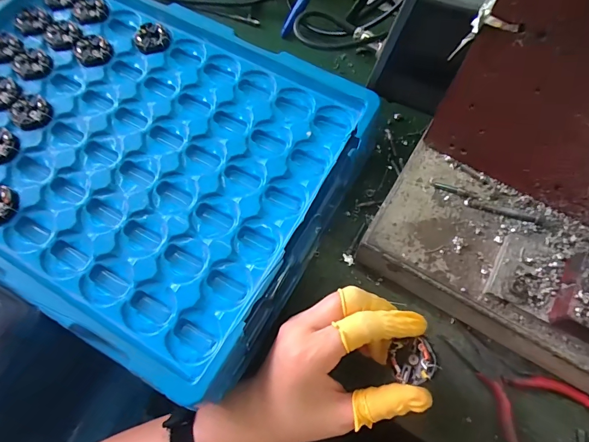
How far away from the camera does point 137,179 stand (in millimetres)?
307

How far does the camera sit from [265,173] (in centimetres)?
29.8

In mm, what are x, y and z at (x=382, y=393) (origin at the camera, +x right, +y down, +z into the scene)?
(54, 106, 227)

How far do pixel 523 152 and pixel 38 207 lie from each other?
0.369m

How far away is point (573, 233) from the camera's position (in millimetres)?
266

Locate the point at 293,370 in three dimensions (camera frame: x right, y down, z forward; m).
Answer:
(-0.001, 0.091, 0.224)

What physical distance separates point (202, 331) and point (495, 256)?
0.213 m

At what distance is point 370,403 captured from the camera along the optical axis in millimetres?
226

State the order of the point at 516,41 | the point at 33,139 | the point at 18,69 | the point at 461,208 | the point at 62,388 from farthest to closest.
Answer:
the point at 62,388
the point at 18,69
the point at 33,139
the point at 461,208
the point at 516,41

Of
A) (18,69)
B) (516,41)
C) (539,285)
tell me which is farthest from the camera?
(18,69)

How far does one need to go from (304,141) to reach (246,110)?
0.199 feet

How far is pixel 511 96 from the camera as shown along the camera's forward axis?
0.762 ft

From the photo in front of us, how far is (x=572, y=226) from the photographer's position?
0.268 meters

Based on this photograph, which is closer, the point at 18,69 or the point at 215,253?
the point at 215,253

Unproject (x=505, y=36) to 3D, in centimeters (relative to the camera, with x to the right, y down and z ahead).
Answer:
(12.3, -10.7, 21.4)

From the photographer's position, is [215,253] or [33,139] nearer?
[215,253]

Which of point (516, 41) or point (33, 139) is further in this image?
point (33, 139)

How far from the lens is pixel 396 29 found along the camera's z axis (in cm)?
26.0

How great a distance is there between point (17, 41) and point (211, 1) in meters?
0.208

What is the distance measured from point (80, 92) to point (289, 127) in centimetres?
19.9

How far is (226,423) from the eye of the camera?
0.251 m

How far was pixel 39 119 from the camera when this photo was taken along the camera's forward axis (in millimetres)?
327

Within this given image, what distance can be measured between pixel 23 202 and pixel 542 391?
428 millimetres
